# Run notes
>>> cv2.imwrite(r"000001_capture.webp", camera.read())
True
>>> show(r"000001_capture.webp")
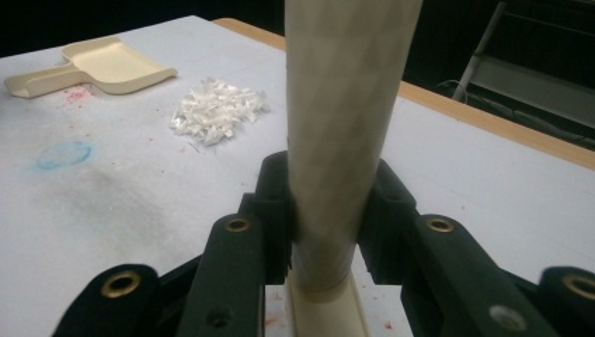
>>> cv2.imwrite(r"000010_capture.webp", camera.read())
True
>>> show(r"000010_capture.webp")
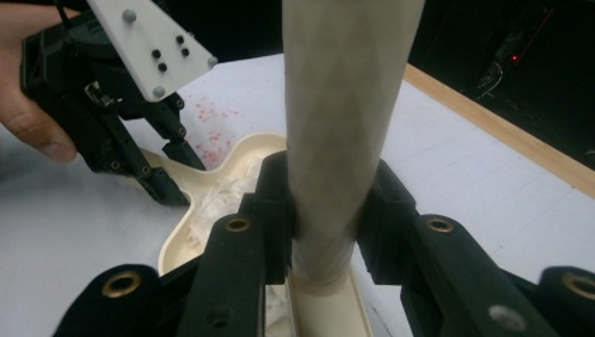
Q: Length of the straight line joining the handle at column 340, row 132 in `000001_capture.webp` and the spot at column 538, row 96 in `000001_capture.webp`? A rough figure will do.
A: The distance separating the handle at column 340, row 132 in `000001_capture.webp` and the spot at column 538, row 96 in `000001_capture.webp` is roughly 1771 millimeters.
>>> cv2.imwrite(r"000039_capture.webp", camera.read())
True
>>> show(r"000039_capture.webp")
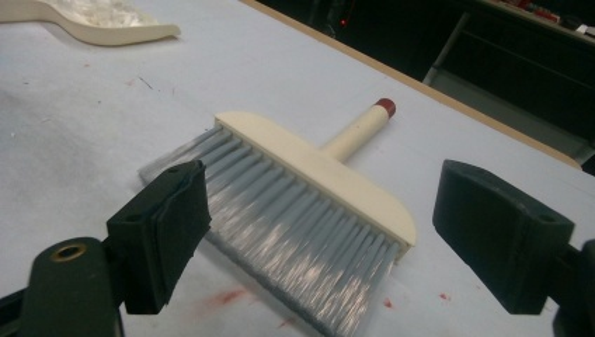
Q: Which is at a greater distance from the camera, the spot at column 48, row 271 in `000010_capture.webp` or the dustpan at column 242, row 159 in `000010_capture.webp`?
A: Of the spot at column 48, row 271 in `000010_capture.webp` and the dustpan at column 242, row 159 in `000010_capture.webp`, the one with the larger depth is the dustpan at column 242, row 159 in `000010_capture.webp`.
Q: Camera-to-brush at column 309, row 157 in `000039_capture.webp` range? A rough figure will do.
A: The brush at column 309, row 157 in `000039_capture.webp` is at a depth of 213 millimeters.
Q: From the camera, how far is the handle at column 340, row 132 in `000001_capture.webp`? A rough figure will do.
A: From the lens, the handle at column 340, row 132 in `000001_capture.webp` is about 65 millimeters away.
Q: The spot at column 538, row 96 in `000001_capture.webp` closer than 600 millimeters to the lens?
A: No
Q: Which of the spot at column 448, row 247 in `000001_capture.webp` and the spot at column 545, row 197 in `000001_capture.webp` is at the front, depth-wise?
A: Comparing the spot at column 448, row 247 in `000001_capture.webp` and the spot at column 545, row 197 in `000001_capture.webp`, the smaller distance from the camera belongs to the spot at column 448, row 247 in `000001_capture.webp`.
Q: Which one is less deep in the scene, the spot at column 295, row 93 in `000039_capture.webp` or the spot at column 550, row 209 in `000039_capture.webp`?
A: Between the spot at column 295, row 93 in `000039_capture.webp` and the spot at column 550, row 209 in `000039_capture.webp`, the one closer to the camera is the spot at column 550, row 209 in `000039_capture.webp`.
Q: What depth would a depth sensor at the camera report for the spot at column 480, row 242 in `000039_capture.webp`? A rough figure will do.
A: The scene depth at the spot at column 480, row 242 in `000039_capture.webp` is 79 millimeters.
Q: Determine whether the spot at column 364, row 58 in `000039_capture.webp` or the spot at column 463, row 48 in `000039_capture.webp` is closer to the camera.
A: Between the spot at column 463, row 48 in `000039_capture.webp` and the spot at column 364, row 58 in `000039_capture.webp`, the nearer to the camera turns out to be the spot at column 364, row 58 in `000039_capture.webp`.
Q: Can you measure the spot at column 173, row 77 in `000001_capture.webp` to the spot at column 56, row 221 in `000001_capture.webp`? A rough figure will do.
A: The distance of the spot at column 173, row 77 in `000001_capture.webp` from the spot at column 56, row 221 in `000001_capture.webp` is about 274 millimeters.
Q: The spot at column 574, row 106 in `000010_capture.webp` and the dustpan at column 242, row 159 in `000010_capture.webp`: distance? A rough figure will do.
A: From the spot at column 574, row 106 in `000010_capture.webp` to the dustpan at column 242, row 159 in `000010_capture.webp` it is 1761 millimeters.
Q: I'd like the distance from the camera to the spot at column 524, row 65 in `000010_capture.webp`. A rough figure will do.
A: As far as I can tell, the spot at column 524, row 65 in `000010_capture.webp` is 1615 millimeters from the camera.
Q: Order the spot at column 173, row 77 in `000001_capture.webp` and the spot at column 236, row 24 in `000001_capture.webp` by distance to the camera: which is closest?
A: Of the spot at column 173, row 77 in `000001_capture.webp` and the spot at column 236, row 24 in `000001_capture.webp`, the camera is closer to the spot at column 173, row 77 in `000001_capture.webp`.
